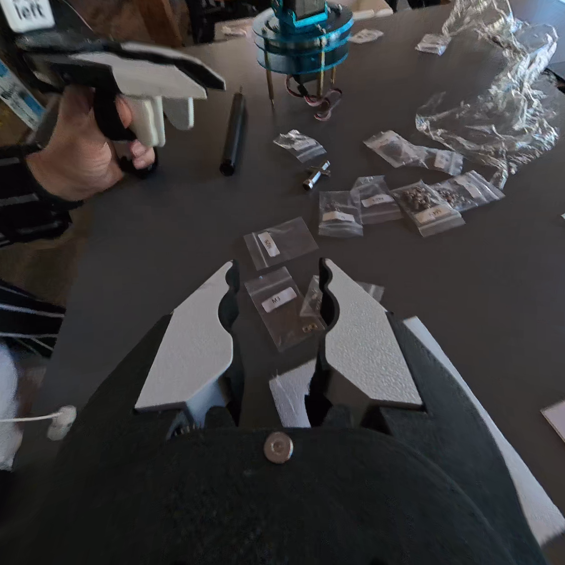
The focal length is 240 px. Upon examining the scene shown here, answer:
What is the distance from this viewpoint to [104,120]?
19.7cm

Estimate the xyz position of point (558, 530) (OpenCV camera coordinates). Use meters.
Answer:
(0.140, 0.125, 0.120)

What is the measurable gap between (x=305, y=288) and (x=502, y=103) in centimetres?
31.4

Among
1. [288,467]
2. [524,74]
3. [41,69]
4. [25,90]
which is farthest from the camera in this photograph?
[25,90]

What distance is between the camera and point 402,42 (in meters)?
0.396

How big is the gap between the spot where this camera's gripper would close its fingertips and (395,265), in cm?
11.3

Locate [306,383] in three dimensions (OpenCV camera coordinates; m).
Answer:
(0.016, 0.067, 0.158)

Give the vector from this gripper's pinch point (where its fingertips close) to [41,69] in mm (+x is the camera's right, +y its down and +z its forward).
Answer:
(-177, -145, 23)

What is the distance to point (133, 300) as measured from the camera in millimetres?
211

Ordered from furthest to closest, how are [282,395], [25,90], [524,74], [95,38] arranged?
1. [25,90]
2. [524,74]
3. [95,38]
4. [282,395]

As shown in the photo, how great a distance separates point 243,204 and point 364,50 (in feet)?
1.238

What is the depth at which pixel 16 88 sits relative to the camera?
2305mm

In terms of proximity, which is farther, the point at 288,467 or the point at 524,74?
the point at 524,74

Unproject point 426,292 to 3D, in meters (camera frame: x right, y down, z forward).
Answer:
(0.117, 0.008, 0.192)

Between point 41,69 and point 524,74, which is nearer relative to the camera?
point 41,69

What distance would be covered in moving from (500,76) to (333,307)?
0.416 meters

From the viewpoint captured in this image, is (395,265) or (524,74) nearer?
(395,265)

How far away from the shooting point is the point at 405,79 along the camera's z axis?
0.342 m

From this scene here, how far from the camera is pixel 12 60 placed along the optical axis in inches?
7.87

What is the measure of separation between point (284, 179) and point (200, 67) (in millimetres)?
117

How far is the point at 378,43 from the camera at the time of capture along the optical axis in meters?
0.401

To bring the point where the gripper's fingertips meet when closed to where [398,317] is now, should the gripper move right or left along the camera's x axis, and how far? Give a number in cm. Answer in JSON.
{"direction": "right", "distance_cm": 9.2}

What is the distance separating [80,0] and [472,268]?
778.6 centimetres

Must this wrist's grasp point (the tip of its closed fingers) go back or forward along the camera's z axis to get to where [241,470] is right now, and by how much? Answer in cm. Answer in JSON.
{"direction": "back", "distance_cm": 10.6}

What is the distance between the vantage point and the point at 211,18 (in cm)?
192.9

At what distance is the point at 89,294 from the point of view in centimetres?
21.7

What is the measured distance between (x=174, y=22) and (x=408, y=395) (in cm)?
399.3
